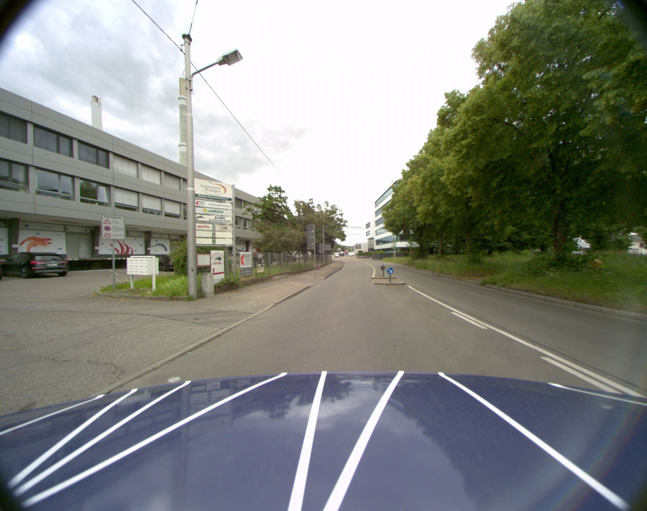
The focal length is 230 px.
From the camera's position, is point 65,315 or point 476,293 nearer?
point 65,315

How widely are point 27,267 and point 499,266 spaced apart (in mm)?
32044

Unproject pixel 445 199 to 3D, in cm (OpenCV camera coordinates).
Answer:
(966, -468, 1810)

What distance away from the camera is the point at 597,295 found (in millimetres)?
7348

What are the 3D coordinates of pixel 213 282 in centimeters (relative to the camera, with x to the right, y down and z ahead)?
(-462, 103, 944)

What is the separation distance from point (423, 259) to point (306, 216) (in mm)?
17901

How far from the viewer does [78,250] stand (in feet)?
68.8

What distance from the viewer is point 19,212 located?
51.6ft

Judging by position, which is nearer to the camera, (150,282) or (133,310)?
(133,310)

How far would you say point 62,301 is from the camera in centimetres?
827

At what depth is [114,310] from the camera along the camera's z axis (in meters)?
7.04

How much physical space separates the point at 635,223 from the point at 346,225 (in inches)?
1856

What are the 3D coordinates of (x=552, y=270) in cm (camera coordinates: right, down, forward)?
(1073, 57, 1070)

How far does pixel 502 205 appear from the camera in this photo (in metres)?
13.2

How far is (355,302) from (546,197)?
10.4 m

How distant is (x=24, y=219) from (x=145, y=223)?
7687mm

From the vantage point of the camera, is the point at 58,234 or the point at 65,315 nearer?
the point at 65,315

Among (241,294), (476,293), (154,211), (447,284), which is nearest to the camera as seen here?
(241,294)

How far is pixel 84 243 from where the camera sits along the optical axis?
21.4 m

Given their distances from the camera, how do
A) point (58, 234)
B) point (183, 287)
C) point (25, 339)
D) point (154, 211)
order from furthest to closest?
point (154, 211) → point (58, 234) → point (183, 287) → point (25, 339)

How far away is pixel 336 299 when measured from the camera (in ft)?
32.1

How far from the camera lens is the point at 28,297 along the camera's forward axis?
892 cm

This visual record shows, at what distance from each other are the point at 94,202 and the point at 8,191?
489 cm
